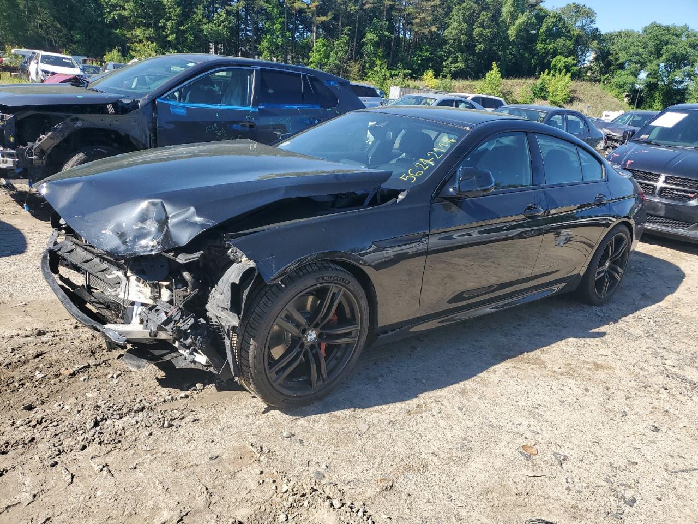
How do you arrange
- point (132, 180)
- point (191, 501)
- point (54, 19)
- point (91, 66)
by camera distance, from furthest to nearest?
point (54, 19) > point (91, 66) > point (132, 180) > point (191, 501)

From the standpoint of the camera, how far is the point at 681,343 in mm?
4539

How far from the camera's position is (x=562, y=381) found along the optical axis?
372 cm

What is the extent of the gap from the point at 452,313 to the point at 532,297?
1.02 meters

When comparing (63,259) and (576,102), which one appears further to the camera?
(576,102)

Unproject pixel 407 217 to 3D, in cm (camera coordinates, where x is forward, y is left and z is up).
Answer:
(323, -36, 28)

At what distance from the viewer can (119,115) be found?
18.8ft

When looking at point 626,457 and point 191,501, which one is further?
point 626,457

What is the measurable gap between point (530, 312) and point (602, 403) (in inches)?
58.7

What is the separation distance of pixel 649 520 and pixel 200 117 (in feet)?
19.1

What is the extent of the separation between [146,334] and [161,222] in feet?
1.82

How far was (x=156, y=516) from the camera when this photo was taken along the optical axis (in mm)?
2154

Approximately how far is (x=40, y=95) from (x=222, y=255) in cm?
417

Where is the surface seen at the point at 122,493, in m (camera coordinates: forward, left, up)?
(2.25, 0.98, -1.00)

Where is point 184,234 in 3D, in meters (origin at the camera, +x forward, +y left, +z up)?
(2.54, 0.81, 0.13)

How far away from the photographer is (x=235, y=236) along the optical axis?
2.57 meters

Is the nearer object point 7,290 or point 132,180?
point 132,180

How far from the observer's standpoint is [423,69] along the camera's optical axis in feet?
256

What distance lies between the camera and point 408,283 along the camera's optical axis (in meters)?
3.28

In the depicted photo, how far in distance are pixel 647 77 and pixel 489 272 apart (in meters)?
69.5

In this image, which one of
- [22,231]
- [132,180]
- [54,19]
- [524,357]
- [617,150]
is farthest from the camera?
[54,19]

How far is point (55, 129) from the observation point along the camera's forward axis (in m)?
5.37

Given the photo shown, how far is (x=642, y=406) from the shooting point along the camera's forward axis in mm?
3514
